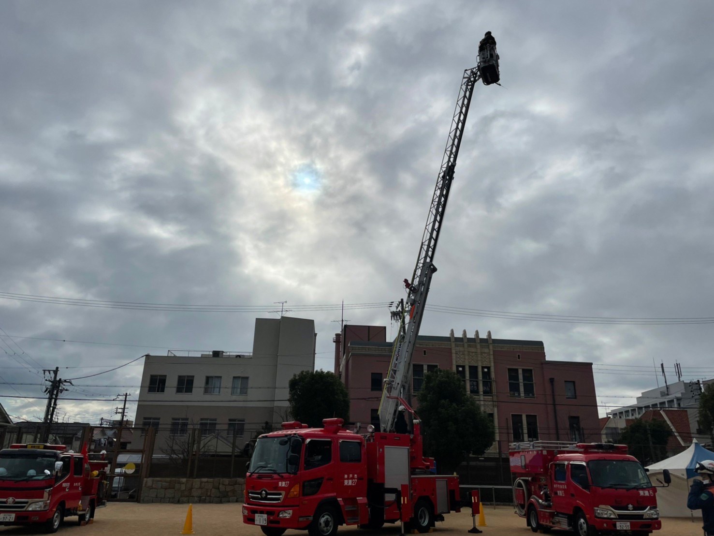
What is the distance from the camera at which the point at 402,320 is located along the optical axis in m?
22.9

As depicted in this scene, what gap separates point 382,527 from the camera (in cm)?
1660

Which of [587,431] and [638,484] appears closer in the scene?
[638,484]

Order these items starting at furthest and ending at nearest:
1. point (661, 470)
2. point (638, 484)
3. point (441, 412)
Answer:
point (441, 412) > point (661, 470) > point (638, 484)

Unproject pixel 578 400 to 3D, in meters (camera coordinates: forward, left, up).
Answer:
(45.70, -19.30, -11.55)

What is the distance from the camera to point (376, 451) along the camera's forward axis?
49.4ft

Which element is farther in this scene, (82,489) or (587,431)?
(587,431)

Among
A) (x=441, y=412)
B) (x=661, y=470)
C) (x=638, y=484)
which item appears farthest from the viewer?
(x=441, y=412)

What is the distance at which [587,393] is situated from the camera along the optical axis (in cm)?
4608

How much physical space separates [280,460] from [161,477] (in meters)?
15.2

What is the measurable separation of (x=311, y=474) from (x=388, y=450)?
3.03 m

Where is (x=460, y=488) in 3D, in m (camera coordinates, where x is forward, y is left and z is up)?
(28.86, -5.69, -12.14)

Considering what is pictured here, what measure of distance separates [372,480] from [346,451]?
134cm

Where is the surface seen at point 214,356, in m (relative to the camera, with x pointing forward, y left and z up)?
(53.35, 14.50, -9.05)

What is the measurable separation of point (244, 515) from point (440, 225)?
1500cm

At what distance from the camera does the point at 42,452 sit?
14.3 meters

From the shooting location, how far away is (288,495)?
12.5 meters

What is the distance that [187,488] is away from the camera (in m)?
24.9

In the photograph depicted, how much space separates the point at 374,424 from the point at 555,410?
32.5 meters

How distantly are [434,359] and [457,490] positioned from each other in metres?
28.1

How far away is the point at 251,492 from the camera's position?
13.2 meters

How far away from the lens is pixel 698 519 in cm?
2172

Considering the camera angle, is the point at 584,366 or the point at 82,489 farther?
the point at 584,366
